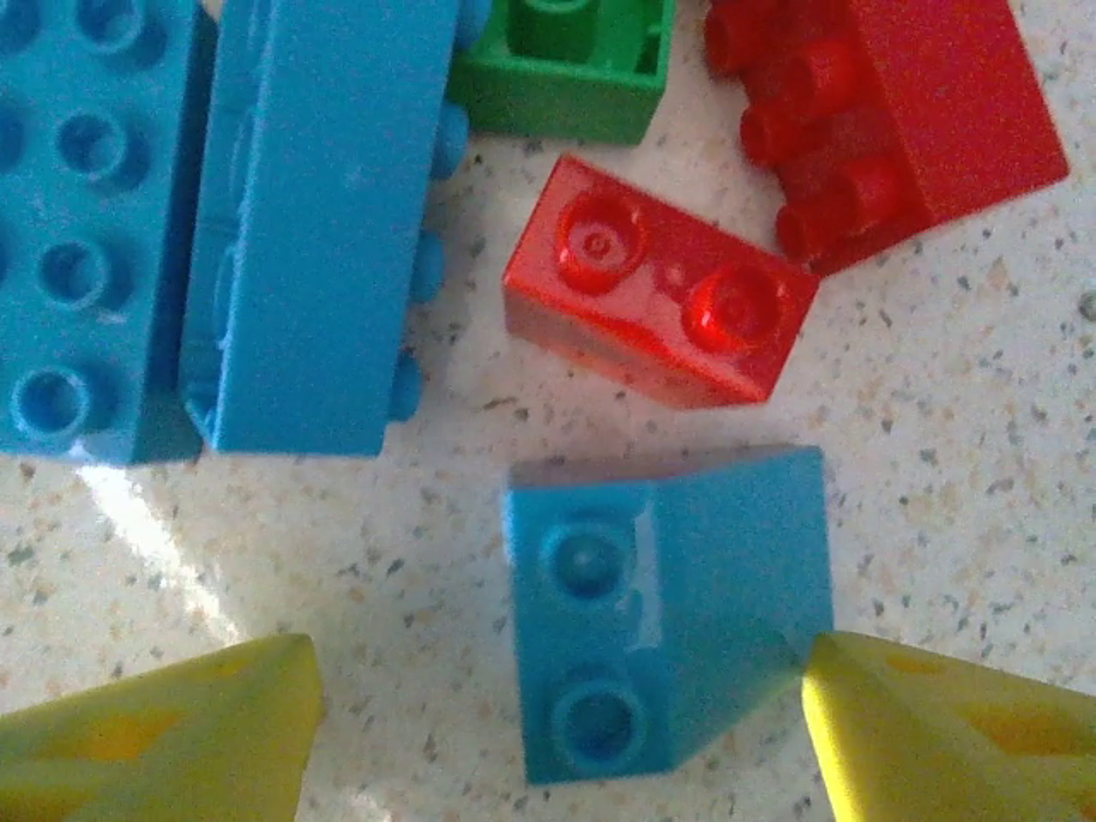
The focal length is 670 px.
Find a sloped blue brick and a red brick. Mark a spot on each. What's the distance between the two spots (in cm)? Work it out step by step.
Sloped blue brick: pixel (661, 600), depth ~ 7.0 cm
Red brick: pixel (661, 298), depth ~ 6.9 cm
Gap across the image ~ 3.1 cm
Depth gap = 7.0 - 6.9 = 0.1 cm
Total distance = sqrt(gap across the image**2 + depth gap**2) = sqrt(3.1**2 + 0.1**2) = 3.1 cm
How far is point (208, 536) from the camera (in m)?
0.105
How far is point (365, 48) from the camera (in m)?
0.069
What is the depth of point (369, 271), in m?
0.075
